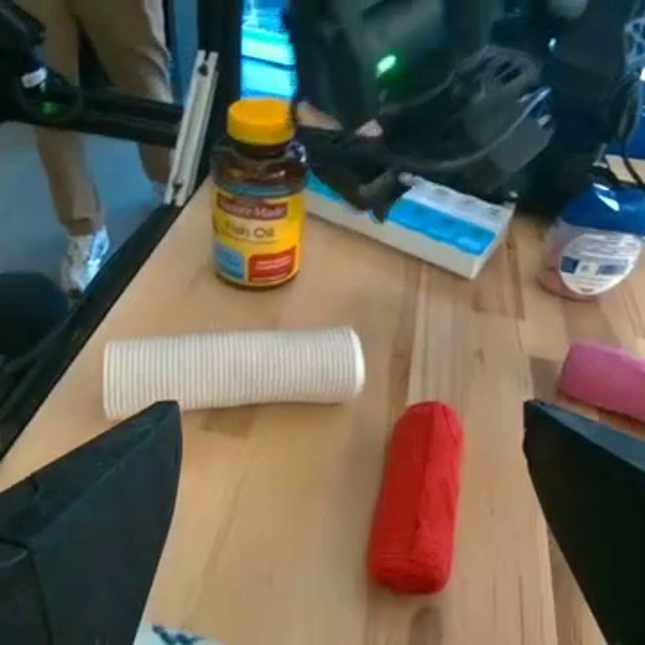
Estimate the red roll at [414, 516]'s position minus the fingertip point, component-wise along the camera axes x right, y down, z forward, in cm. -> 4.2, 7.8, 17.9
